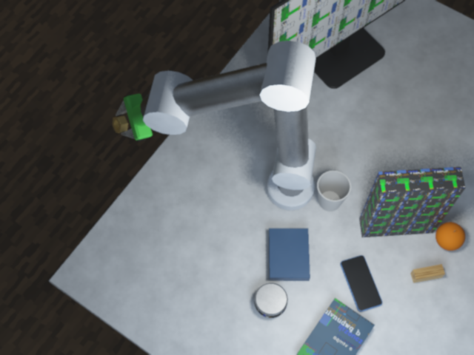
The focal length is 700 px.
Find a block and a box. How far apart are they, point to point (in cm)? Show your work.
Block: at (427, 273), depth ≈ 178.7 cm
Box: at (289, 254), depth ≈ 181.7 cm
Gap across the image ≈ 35.6 cm
Depth gap = 181.7 − 178.7 = 3.0 cm
Total distance = √(gap across the image² + depth gap²) = √(35.6² + 3.0²) = 35.7 cm
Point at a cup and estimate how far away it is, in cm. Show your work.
Pixel: (332, 190)
Edges: (334, 171), (334, 210)
Span in the image = 210 − 171 = 39 px
True span ≈ 10.5 cm
Depth = focal length × true span ÷ span in the image = 700 × 10.5 ÷ 39 = 188.5 cm
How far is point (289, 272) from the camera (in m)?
1.797
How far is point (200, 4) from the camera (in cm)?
329.6
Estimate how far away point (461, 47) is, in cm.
211.4
